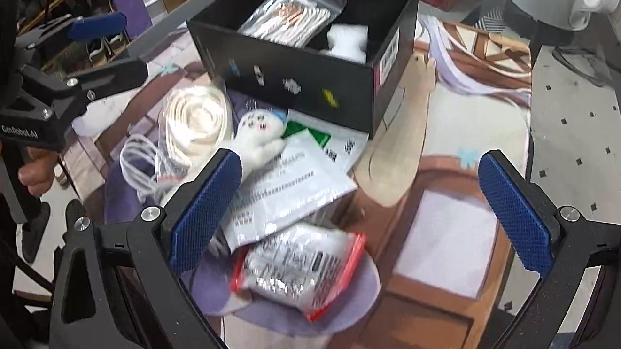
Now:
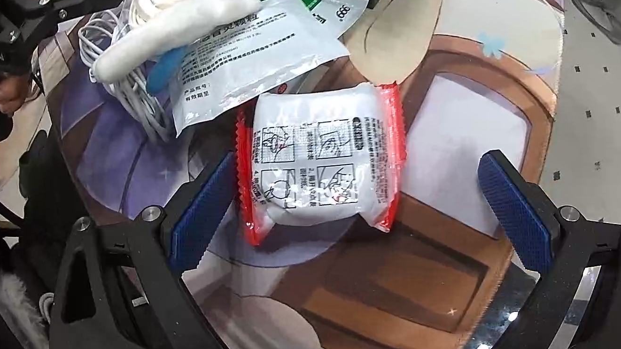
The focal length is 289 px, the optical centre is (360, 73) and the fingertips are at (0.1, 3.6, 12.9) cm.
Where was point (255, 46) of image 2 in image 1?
[283, 182]
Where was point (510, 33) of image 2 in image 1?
[483, 142]
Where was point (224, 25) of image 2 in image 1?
[259, 167]
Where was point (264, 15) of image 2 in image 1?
[286, 154]
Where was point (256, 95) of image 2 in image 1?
[290, 222]
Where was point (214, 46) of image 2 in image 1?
[250, 181]
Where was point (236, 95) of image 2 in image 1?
[274, 221]
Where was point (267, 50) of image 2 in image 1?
[293, 186]
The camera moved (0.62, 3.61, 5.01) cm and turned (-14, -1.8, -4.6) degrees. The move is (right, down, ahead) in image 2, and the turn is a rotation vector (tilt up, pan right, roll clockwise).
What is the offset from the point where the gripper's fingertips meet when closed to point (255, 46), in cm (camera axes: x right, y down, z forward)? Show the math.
Same point in image 1: (283, 182)
Lens distortion: too large to triangulate
Depth by eye ≈ 13.2 cm
Right of the camera ≈ -5.1 cm
Down from the camera ≈ -1.3 cm
From the fingertips = (right, down, depth) - fingertips = (-5.1, -1.3, 13.2) - (0.1, 3.6, 12.9) = (-5.2, -4.9, 0.3) cm
Between the fingers? no
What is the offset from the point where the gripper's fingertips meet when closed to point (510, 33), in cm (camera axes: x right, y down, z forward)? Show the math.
Same point in image 1: (483, 142)
Lens distortion: too large to triangulate
Depth by eye ≈ 16.2 cm
Right of the camera ≈ 9.4 cm
Down from the camera ≈ -2.5 cm
From the fingertips = (right, down, depth) - fingertips = (9.4, -2.5, 16.2) - (0.1, 3.6, 12.9) = (9.3, -6.1, 3.3) cm
Between the fingers? no
